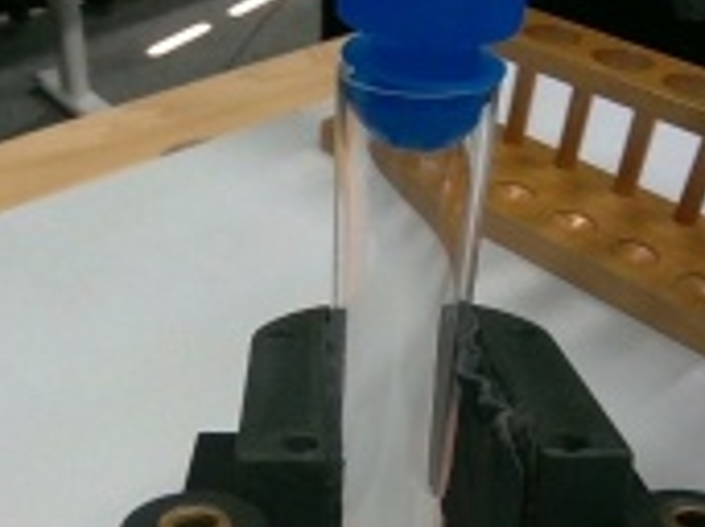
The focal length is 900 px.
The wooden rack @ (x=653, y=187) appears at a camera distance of 0.44 metres.
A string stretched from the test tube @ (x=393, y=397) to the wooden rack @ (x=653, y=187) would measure 0.38 metres.
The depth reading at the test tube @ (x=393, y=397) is 0.08 metres.
